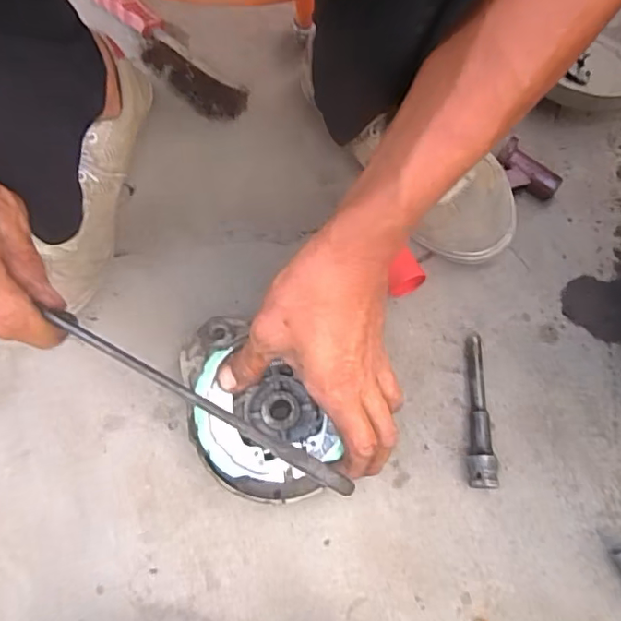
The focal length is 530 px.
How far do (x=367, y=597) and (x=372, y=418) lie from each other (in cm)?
14.2

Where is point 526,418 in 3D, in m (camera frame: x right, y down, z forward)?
(0.179, 0.089, 0.430)

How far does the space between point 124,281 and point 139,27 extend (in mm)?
278

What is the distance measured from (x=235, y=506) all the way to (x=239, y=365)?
0.13m

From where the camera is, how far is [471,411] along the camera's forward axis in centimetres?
42.5

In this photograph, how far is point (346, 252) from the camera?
1.000 ft

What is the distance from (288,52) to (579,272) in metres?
0.38

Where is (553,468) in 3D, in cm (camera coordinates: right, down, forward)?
(19.5, 12.6, 41.5)

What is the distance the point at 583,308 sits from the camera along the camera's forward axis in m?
0.46

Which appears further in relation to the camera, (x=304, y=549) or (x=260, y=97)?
(x=260, y=97)

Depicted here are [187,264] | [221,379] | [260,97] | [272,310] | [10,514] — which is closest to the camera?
[272,310]

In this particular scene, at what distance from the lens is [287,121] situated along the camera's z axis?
0.55 meters

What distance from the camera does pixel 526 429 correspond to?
427 millimetres

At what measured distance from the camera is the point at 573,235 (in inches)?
19.25

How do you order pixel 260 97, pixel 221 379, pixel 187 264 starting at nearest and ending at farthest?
1. pixel 221 379
2. pixel 187 264
3. pixel 260 97

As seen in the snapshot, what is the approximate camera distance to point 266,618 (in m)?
0.39

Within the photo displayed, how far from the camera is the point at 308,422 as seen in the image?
401 millimetres

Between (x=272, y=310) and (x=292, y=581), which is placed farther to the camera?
(x=292, y=581)

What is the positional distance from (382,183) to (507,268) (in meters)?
0.24

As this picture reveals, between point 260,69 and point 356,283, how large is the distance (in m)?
0.35

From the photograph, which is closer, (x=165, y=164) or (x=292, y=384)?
(x=292, y=384)

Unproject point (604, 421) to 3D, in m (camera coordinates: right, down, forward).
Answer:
(0.244, 0.092, 0.427)

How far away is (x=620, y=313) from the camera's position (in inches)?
18.16
